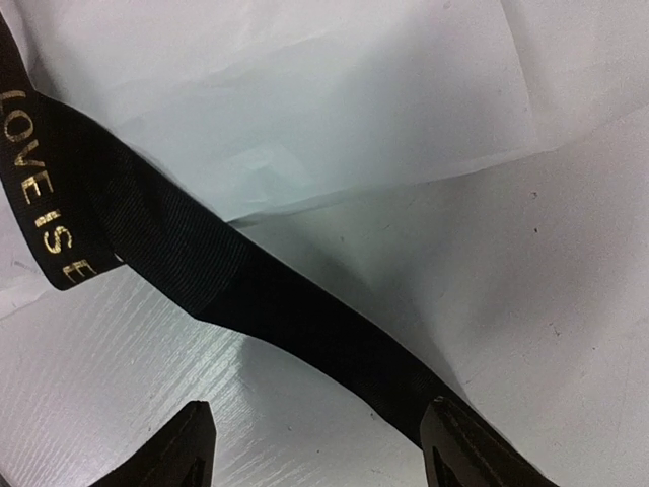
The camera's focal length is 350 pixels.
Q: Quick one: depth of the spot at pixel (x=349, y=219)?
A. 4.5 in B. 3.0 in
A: A. 4.5 in
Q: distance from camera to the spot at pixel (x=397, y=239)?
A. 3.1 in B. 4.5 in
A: B. 4.5 in
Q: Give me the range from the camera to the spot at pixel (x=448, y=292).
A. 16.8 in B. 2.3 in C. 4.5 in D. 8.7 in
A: C. 4.5 in
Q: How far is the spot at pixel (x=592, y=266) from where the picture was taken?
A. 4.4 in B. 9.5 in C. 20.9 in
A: A. 4.4 in
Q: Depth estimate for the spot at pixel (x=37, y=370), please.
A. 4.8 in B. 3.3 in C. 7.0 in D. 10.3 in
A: A. 4.8 in
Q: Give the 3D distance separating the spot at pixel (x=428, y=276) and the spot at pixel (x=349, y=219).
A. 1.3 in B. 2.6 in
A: A. 1.3 in
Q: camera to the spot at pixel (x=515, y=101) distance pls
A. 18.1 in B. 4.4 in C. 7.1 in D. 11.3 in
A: B. 4.4 in
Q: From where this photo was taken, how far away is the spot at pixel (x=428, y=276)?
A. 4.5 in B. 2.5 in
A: A. 4.5 in
